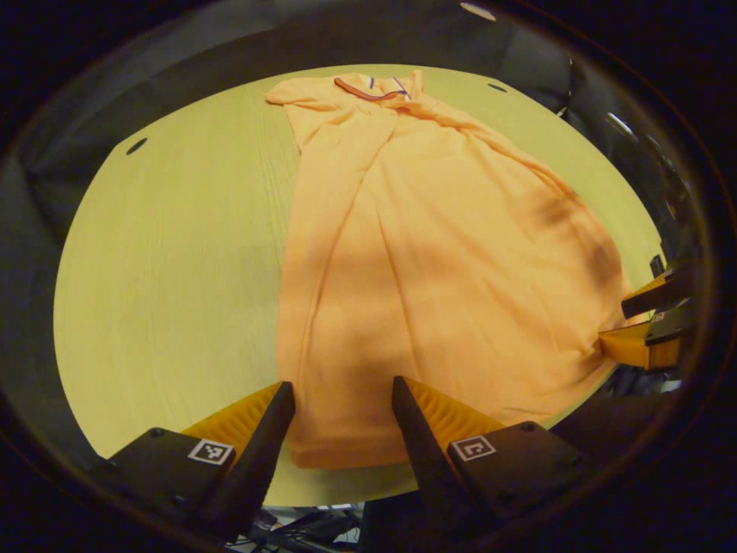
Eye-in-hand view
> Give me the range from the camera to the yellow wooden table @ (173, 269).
roughly 0.160 meters
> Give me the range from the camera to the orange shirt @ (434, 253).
roughly 0.170 meters
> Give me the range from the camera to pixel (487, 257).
roughly 0.172 meters
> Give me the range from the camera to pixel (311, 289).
roughly 0.156 meters
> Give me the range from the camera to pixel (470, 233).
roughly 0.179 meters
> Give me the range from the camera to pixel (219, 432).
roughly 0.070 meters
